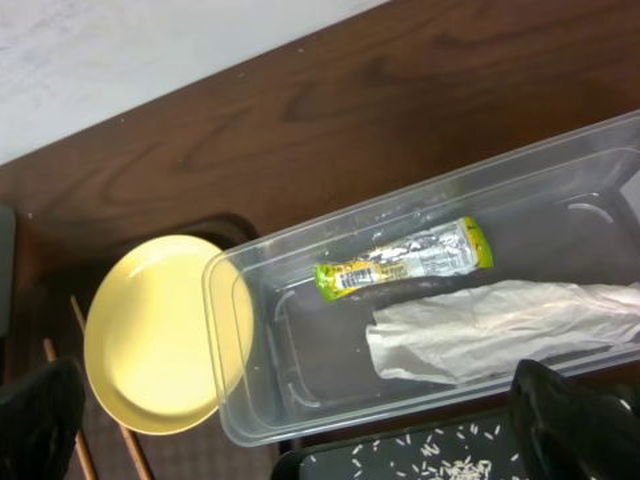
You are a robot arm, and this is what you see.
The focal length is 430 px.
Determine if the end effector, advanced 50 centimeters along its pointing direction, would still be short of the yellow plate seen at x=148, y=358.
=> no
What lateral offset separates the yellow plate seen at x=148, y=358 from the gripper's fingertips? Tell me briefly.
=> Close to 14.3 centimeters left.
How much reach is still needed along the approach axis to get level with the white napkin seen at x=456, y=338? Tell me briefly.
=> The white napkin seen at x=456, y=338: 18.9 centimeters.
Left or right of the claw is the white napkin seen at x=456, y=338? Tell me briefly.
=> Right, as far as I can tell.
